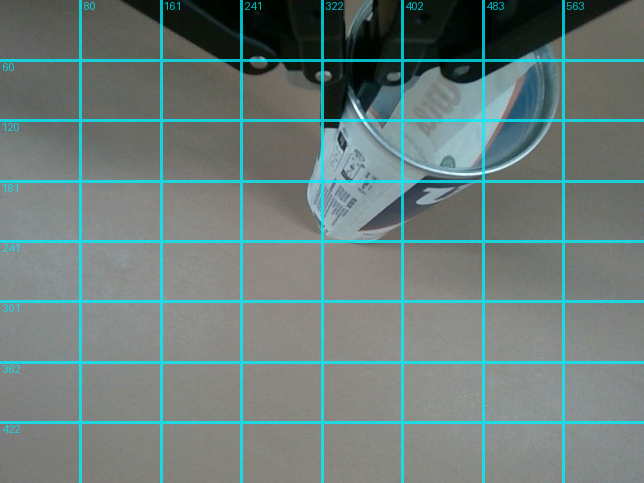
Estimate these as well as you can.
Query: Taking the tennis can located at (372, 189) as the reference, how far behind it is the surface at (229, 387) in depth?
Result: 14.8 cm
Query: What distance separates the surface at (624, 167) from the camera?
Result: 35.3 cm
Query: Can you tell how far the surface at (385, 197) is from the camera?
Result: 17.3 cm
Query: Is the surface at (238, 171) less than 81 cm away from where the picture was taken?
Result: yes
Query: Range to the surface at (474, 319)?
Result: 33.3 cm
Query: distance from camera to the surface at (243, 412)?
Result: 31.8 cm
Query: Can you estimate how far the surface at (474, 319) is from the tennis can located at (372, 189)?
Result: 21.6 cm
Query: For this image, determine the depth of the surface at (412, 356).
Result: 32.7 cm
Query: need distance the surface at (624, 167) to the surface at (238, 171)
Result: 34.9 cm
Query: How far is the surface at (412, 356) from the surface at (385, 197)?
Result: 20.1 cm
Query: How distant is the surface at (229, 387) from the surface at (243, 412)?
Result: 2.3 cm
